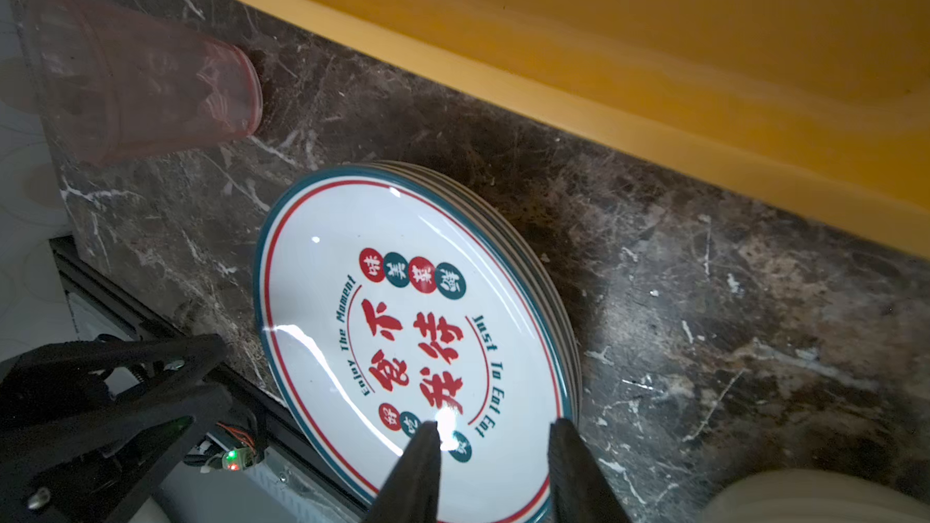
Question: Estimate the straight-line distance from the gripper tips to the pink cup at <143, 99>.
A) 220 mm
B) 112 mm
Answer: A)

